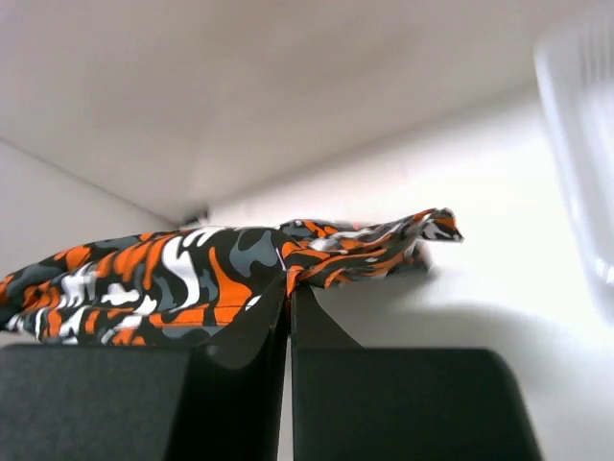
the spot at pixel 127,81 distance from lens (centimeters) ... 59.6
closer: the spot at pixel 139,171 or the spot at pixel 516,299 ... spot at pixel 516,299
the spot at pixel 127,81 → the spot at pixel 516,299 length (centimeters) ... 66.3
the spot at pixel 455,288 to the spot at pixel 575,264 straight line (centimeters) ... 14.9
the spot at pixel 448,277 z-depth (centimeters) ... 55.6
